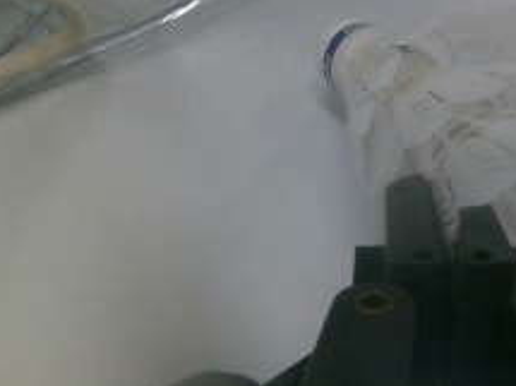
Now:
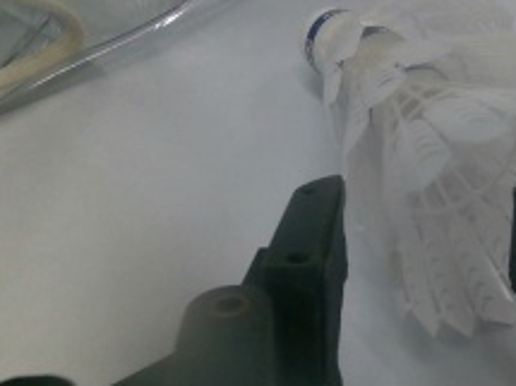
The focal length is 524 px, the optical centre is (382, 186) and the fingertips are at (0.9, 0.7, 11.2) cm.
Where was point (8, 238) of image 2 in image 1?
out of view
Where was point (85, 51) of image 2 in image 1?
[88, 44]
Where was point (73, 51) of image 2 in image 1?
[74, 43]
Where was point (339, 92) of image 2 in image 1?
[368, 110]
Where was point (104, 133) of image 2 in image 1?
[103, 134]
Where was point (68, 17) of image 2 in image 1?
[69, 8]
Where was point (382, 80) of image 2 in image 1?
[419, 103]
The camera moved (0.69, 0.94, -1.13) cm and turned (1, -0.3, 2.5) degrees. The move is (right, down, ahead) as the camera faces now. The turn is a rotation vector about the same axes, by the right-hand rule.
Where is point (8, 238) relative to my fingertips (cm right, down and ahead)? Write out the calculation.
In image 1: out of view, so can't triangulate
Estimated depth ≈ 17.7 cm
Right of the camera ≈ -12.8 cm
Down from the camera ≈ 1.8 cm
Offset = (right, down, depth) - fingertips = (-12.8, 1.8, 17.7) - (0.9, 0.7, 11.2) = (-13.7, 1.1, 6.5) cm
Would closing now pinch that exact spot? no
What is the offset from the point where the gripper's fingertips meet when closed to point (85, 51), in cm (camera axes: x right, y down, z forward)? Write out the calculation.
In image 1: (88, 44)
Lens distortion: small
With the camera's turn undone = (88, 44) rotated by (-1, 0.3, -2.5) degrees = (87, 67)
Parallax in y = 67 - 51 = 16 px
Pixels from centre = 67 - 186 = -119 px
Depth = (focal length * move down - pixels from centre * move ahead) / parallax = (524 * 0.94 - (-119) * (-1.13)) / 16 = (492.56 - 134.47) / 16 = 358.09 / 16 = 22.4 cm
Right of the camera ≈ -12.9 cm
Down from the camera ≈ -5.8 cm
Offset = (right, down, depth) - fingertips = (-12.9, -5.8, 22.4) - (0.9, 0.7, 11.2) = (-13.8, -6.5, 11.2) cm
Would closing now pinch that exact spot? no
